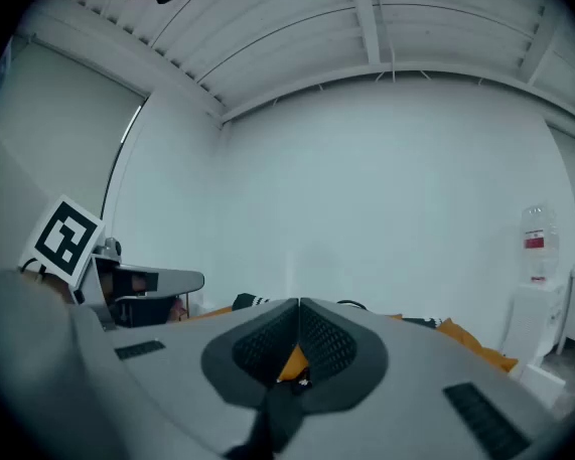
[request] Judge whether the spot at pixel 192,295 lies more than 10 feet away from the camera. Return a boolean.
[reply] false
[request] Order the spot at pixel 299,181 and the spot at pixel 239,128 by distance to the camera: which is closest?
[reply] the spot at pixel 299,181
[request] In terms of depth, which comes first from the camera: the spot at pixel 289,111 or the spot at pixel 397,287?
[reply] the spot at pixel 397,287
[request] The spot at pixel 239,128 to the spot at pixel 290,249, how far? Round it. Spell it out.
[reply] six feet
